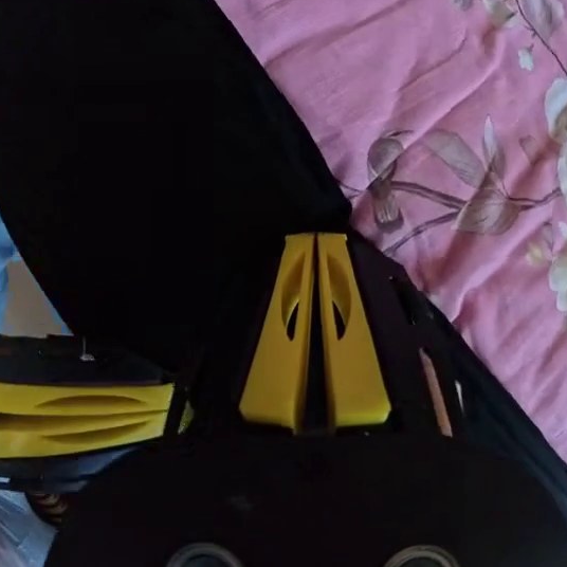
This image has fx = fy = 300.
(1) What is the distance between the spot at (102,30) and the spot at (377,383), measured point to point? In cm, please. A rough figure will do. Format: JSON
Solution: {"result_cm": 25}
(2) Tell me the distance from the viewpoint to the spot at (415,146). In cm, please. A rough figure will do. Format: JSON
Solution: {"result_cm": 16}
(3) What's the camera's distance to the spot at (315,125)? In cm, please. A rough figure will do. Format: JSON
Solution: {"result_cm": 15}
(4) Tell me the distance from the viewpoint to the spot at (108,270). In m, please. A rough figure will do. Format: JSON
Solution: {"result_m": 0.16}
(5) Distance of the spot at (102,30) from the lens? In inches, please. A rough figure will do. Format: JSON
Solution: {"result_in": 5}
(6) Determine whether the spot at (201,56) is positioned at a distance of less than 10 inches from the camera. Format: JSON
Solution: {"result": true}
